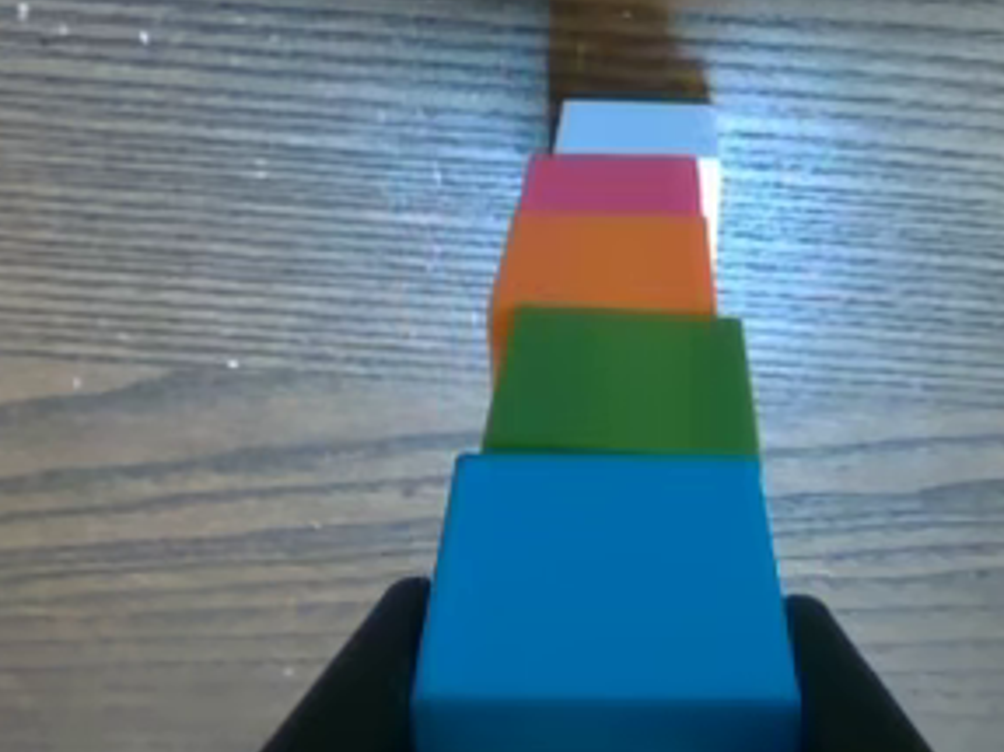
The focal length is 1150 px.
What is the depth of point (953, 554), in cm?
24.1
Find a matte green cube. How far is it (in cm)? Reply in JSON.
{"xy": [624, 379], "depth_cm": 10.8}
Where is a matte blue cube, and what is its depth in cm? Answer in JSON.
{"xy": [610, 690], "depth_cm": 7.5}
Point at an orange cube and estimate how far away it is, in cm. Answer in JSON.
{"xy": [585, 260], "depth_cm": 12.9}
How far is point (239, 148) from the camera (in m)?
0.203
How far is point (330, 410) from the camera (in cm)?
22.9
